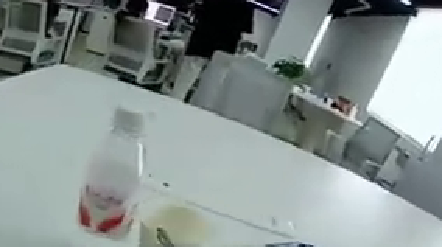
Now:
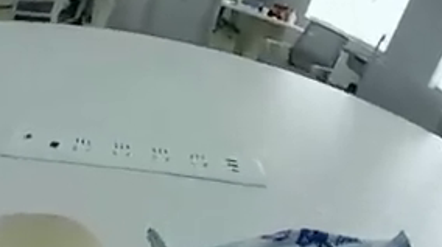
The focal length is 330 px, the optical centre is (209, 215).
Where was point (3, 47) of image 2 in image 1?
[117, 103]
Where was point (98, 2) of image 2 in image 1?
[182, 71]
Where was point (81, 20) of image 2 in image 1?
[163, 85]
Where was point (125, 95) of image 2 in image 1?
[207, 162]
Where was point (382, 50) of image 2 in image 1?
[430, 150]
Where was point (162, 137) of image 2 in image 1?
[229, 194]
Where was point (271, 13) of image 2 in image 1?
[335, 105]
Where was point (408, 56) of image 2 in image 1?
out of view
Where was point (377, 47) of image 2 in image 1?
[426, 147]
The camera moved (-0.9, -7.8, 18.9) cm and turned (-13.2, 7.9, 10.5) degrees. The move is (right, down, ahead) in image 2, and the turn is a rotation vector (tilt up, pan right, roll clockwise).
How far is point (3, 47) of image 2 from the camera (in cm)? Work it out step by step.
Match in image 1: (117, 103)
Lens distortion: too large to triangulate
Estimated depth ~ 47.7 cm
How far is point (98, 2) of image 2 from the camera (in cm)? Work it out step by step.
Match in image 1: (182, 71)
Lens distortion: too large to triangulate
Estimated depth ~ 199.1 cm
